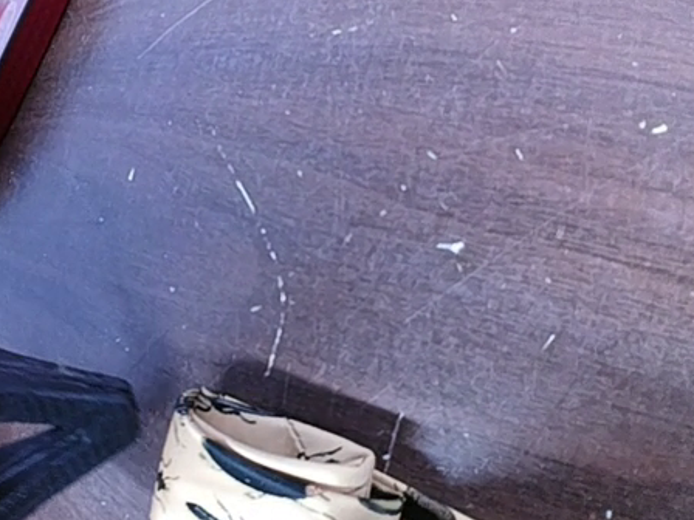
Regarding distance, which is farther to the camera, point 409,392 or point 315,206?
point 315,206

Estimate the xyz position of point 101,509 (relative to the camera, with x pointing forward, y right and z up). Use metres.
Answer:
(0.152, -0.084, -0.085)

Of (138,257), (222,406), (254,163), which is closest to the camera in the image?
(222,406)

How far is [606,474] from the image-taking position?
0.263ft

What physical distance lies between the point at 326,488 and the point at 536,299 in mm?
52

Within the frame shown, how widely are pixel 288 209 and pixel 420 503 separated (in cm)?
7.6

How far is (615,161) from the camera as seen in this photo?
9.0cm

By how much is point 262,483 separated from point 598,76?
0.10m

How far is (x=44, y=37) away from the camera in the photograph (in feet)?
0.82

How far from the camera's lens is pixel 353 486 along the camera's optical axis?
9.0 centimetres

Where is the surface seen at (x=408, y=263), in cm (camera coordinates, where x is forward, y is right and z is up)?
(11.0, 1.3, -0.1)

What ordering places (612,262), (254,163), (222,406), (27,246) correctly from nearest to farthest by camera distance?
(612,262) < (222,406) < (254,163) < (27,246)

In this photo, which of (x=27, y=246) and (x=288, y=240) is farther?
(x=27, y=246)

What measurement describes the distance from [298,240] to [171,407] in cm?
6.2

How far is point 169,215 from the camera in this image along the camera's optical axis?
156mm

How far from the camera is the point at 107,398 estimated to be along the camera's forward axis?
121mm

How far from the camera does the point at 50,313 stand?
191 millimetres

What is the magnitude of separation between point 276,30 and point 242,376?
101mm

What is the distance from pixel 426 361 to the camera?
103 mm

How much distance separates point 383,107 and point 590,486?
9.3cm

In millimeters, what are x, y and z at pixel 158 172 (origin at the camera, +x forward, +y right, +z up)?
(165, -62, 29)

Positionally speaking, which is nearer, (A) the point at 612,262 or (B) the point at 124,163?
(A) the point at 612,262

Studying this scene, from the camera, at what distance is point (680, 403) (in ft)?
0.25
